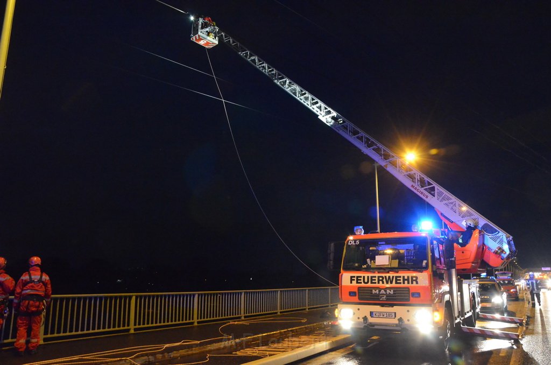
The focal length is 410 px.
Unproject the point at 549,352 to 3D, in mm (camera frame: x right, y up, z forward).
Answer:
(6278, -3895, 9383)

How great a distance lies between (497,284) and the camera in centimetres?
1669

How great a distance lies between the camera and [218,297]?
44.6 ft

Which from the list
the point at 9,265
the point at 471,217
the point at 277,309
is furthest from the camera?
the point at 9,265

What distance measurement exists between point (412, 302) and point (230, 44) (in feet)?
90.0

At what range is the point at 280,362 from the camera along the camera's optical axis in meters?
8.20

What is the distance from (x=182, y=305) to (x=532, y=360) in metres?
8.98

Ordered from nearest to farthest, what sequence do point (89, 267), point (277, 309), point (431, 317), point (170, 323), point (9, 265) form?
point (431, 317) < point (170, 323) < point (277, 309) < point (9, 265) < point (89, 267)

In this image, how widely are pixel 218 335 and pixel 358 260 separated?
413 centimetres

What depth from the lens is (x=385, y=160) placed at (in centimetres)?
2619

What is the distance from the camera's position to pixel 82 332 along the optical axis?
960cm

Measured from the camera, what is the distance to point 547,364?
809cm

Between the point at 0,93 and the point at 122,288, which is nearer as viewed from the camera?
the point at 0,93

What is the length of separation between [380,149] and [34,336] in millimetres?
22949

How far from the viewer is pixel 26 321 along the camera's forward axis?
7.91 meters

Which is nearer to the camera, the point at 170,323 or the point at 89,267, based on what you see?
the point at 170,323

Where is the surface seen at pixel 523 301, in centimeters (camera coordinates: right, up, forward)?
(1878, -899, 3100)

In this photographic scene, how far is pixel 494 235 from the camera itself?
1684 centimetres

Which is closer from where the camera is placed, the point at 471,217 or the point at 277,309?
the point at 277,309

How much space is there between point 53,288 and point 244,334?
1430 inches

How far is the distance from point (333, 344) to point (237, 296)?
511 cm

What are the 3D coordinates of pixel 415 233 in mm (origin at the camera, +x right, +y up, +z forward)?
(3307, -1212, 9648)

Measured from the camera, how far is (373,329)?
9.19 metres
